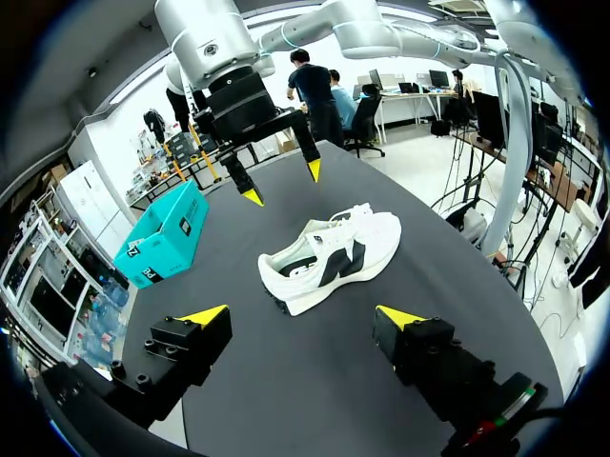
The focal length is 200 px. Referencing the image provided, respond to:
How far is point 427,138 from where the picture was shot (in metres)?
2.612

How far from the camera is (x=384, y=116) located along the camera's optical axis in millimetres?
3156

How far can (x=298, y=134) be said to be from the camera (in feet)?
0.805

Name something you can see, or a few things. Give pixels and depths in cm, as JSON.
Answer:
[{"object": "teal box", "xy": [167, 233], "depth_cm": 48.2}, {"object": "sneaker", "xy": [334, 258], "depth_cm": 32.0}]

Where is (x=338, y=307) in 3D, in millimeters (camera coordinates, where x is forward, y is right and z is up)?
(334, 63, -130)

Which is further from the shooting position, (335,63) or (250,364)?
(335,63)

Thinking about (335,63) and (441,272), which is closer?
(441,272)

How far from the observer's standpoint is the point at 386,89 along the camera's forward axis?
8.772 ft

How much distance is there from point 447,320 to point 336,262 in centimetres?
21.8

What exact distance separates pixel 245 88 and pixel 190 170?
138.97 inches

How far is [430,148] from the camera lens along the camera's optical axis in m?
2.322

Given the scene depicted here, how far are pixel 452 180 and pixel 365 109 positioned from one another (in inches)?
48.09

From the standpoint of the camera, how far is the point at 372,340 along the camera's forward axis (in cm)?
27.1

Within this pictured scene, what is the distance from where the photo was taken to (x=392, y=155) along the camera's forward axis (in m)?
2.389

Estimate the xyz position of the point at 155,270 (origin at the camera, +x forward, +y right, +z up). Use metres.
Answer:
(0.519, -0.479, -0.122)

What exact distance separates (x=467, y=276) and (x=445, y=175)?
6.765 ft

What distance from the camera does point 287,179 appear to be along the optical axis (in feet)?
2.616

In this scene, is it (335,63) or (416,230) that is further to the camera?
(335,63)
